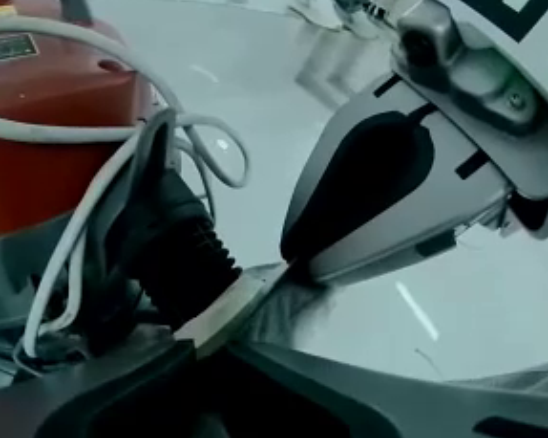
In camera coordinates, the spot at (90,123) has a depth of 10.7 cm.
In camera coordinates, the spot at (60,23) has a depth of 8.7 cm.
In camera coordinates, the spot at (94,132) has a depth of 10.4 cm.
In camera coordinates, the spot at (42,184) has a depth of 9.9 cm.
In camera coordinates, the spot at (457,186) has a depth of 10.9 cm.
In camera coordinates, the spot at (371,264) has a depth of 13.0 cm.
